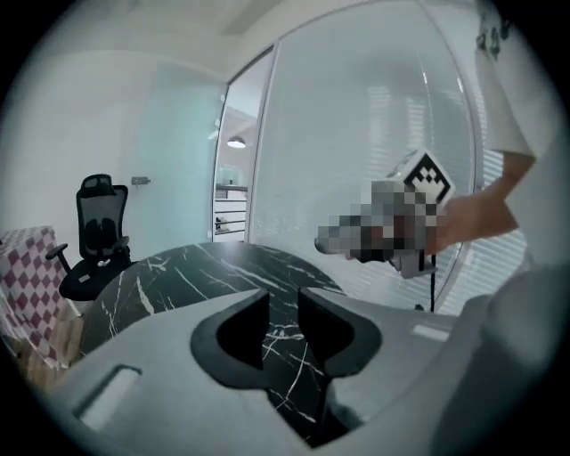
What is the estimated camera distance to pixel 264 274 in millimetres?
491

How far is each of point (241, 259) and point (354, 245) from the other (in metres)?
0.506

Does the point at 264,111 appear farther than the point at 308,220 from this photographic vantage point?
Yes

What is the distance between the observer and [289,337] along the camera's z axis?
265 mm

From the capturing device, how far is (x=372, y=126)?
1.374 feet

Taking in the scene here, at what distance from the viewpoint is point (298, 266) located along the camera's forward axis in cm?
57.6

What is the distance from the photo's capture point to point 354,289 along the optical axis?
512 mm

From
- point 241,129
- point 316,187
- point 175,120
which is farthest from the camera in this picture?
point 241,129

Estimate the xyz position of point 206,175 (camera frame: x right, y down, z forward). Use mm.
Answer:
(-991, -630, 1513)

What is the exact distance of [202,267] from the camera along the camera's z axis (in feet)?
1.504

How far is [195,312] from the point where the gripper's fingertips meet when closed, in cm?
7.7

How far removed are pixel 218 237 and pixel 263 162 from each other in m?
1.703

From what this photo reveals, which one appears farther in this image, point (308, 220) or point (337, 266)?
point (308, 220)

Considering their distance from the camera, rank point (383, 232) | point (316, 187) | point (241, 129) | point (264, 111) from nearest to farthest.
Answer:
1. point (383, 232)
2. point (316, 187)
3. point (264, 111)
4. point (241, 129)

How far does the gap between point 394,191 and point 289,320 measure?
0.365m

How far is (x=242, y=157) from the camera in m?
2.285

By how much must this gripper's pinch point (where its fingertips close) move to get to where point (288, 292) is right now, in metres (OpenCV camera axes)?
(0.004, 0.171, 0.305)

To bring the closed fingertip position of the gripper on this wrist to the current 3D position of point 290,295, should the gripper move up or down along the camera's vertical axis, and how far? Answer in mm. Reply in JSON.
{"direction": "down", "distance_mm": 176}

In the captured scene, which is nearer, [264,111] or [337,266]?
[337,266]

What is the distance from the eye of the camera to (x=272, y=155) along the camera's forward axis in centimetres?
79.5

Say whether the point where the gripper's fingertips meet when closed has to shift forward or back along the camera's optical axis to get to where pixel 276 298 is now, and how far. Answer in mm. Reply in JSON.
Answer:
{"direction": "forward", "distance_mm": 273}

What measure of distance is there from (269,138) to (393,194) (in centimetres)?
88.3

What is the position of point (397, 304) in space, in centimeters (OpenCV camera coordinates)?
(45.0, 31.7, 39.4)

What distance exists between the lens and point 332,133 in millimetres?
535

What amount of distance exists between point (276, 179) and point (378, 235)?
730 mm

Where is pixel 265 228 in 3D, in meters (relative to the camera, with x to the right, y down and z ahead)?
(-0.124, 0.026, 0.895)

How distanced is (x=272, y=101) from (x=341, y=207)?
34.72 inches
